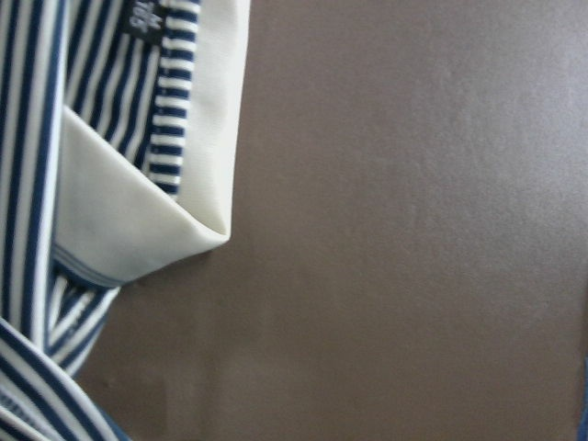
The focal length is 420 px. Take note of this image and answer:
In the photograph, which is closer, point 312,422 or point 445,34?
point 312,422

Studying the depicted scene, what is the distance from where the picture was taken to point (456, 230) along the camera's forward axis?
21.2cm

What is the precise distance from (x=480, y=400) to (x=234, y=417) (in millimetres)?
132

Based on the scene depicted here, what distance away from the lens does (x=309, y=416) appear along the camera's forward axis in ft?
0.60

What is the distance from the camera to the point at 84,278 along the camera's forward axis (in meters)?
0.14

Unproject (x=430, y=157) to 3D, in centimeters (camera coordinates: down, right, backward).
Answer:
(-3.0, 6.5, -20.5)

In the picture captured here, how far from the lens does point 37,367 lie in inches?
5.03

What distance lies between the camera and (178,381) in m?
0.16

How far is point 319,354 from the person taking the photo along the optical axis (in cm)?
18.4

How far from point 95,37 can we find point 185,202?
0.06 metres

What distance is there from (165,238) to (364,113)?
0.339 ft

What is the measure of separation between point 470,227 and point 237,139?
0.417 ft

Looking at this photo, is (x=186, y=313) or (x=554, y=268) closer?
(x=186, y=313)

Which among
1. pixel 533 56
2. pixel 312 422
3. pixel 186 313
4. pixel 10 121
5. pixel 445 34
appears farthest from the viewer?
pixel 533 56

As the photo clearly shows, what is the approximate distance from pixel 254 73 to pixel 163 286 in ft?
0.29

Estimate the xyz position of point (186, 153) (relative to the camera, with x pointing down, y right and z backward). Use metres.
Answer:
(-0.023, -0.038, -0.148)

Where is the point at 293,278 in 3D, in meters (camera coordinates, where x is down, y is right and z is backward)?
(0.025, -0.001, -0.179)

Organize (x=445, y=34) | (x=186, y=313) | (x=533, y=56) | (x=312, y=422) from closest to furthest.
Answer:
1. (x=186, y=313)
2. (x=312, y=422)
3. (x=445, y=34)
4. (x=533, y=56)

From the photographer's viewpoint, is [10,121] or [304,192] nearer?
[10,121]

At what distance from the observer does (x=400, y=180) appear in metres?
0.20

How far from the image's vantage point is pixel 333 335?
0.613 ft

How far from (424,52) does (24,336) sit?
198 mm

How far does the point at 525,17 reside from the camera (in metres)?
0.23
